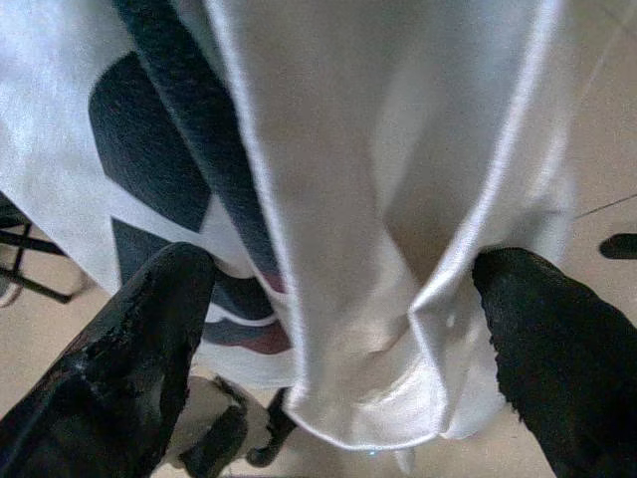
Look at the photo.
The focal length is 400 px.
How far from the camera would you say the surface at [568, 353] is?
7.0 cm

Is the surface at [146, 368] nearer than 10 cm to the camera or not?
Yes

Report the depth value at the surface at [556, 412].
7.0 cm

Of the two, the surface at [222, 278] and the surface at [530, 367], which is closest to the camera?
The surface at [530, 367]

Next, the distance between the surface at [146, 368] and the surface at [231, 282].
4.6 cm

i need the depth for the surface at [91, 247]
11.7 cm

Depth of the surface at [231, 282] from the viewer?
10.8 cm

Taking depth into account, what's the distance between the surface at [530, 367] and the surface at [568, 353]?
0.9 cm

